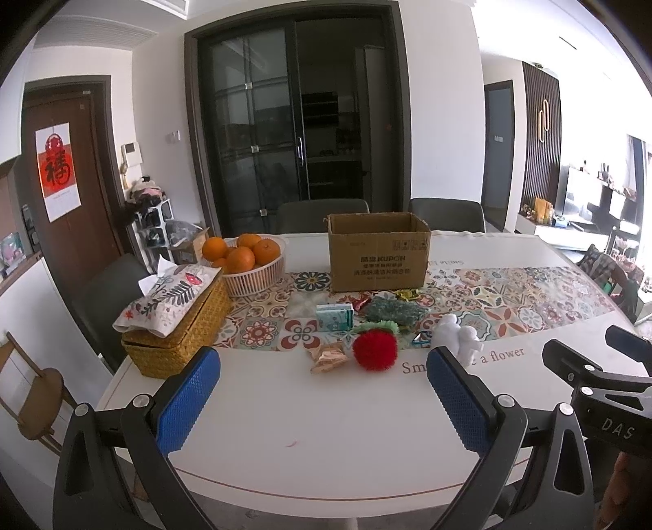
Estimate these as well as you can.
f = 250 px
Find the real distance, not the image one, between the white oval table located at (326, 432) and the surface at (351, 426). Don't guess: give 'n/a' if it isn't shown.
I get 3.8 cm.

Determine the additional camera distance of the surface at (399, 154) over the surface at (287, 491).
About 135.2 cm further away.

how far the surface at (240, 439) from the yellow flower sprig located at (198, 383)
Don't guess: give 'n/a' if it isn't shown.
n/a

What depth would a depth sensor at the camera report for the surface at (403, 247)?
It's 53.9 cm away.

